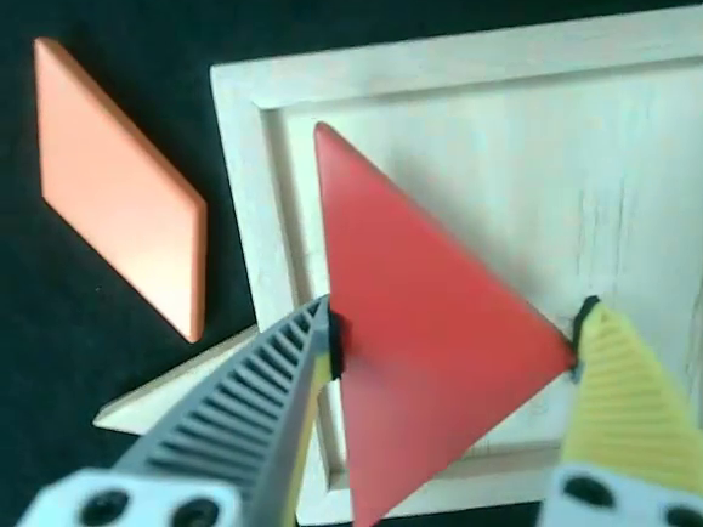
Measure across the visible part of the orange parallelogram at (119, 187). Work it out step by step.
True size ≈ 2.8 cm
Endpoints: (75, 228), (159, 151)
Apparent size = √((159 − 75)² + (228 − 151)²) = 114 px
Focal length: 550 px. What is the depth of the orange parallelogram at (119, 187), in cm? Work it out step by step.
Distance = focal length × true size / apparent size = 550 × 2.8 / 114 = 13.5 cm
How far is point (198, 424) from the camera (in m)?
0.089
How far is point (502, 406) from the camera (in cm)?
12.3
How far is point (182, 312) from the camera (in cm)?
13.4
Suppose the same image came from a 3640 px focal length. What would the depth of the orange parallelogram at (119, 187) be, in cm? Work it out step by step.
Distance = focal length × true size / apparent size = 3640 × 2.8 / 114 = 89.4 cm
